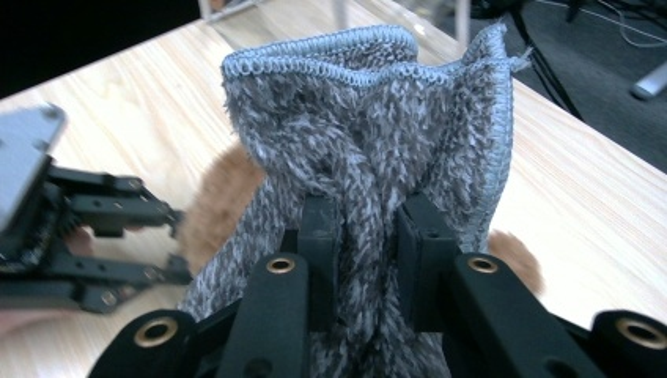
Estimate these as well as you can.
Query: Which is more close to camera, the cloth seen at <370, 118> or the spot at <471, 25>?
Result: cloth seen at <370, 118>
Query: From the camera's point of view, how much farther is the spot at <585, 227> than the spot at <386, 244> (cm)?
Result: 19.8
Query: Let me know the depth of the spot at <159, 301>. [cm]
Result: 24.8
